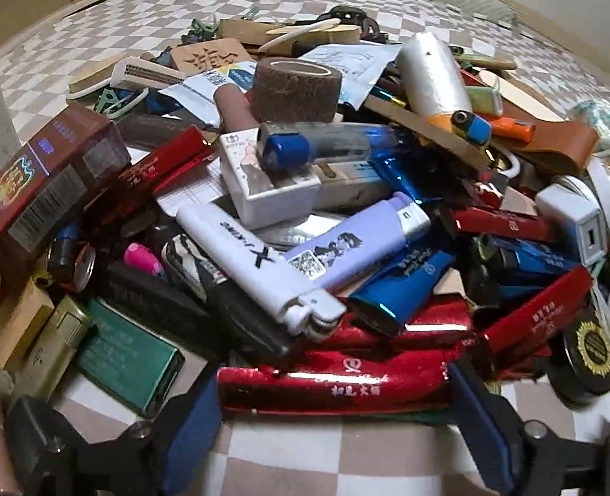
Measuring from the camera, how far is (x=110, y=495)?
0.247 feet

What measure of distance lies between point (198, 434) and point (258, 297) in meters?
0.047

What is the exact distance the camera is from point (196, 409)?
0.081 m

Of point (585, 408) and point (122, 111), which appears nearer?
point (585, 408)

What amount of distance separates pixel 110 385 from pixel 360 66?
21.2 centimetres

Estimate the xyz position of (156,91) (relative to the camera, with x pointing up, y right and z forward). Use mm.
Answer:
(109, -104, 187)

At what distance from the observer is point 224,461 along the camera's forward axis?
0.092 meters

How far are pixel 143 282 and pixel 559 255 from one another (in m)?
0.199

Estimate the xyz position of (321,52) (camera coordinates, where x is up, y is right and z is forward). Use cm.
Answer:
(14.4, 0.9, 20.6)

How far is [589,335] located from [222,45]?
1.087 feet

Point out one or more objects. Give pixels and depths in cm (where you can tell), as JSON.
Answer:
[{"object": "red cigarette box", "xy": [33, 197]}, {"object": "brown bandage roll", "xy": [296, 90], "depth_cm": 12.8}, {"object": "shiny red lighter", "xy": [338, 383], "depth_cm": 9.7}]

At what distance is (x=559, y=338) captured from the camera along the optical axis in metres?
0.114

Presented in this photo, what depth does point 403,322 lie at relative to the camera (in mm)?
104

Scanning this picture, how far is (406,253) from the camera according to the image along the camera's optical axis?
131mm

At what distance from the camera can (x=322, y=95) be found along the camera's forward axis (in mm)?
132

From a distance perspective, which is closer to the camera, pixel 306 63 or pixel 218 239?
pixel 218 239

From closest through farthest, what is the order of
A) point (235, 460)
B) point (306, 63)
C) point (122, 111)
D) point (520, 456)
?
point (520, 456) < point (235, 460) < point (306, 63) < point (122, 111)

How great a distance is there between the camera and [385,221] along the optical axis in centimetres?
13.2
